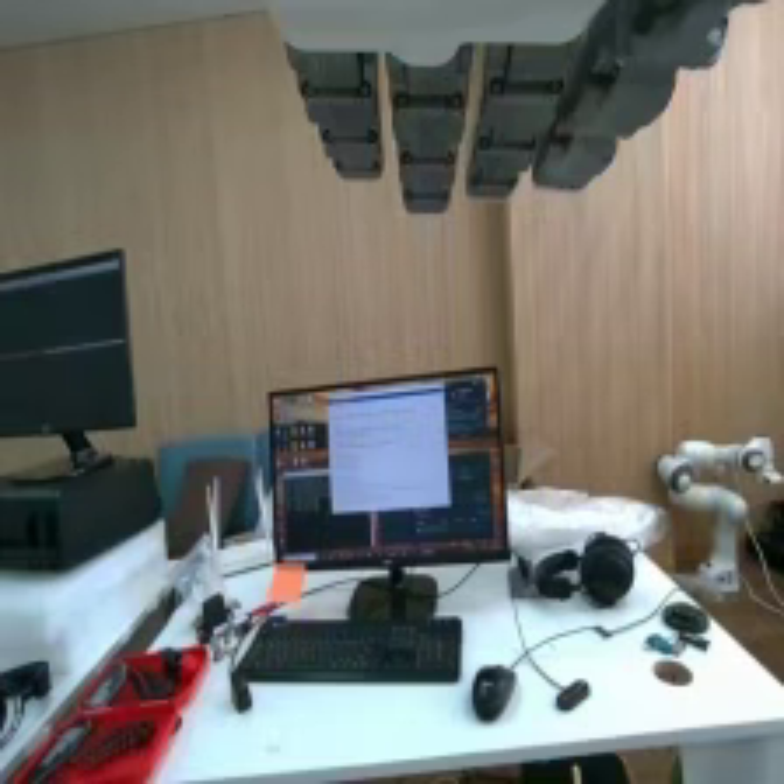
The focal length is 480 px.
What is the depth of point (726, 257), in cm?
255.2
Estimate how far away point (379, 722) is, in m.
0.798
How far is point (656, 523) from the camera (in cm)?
117.0
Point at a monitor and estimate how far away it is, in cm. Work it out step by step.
Location: (393, 474)
Endpoints: (275, 489), (502, 478)
Size in the image = sqrt((502 - 275)^2 + (489 - 478)^2) = 227 px
True size: about 53.1 cm
Depth = focal length * true size / size in the image = 480 * 53.1 / 227 = 112.3 cm
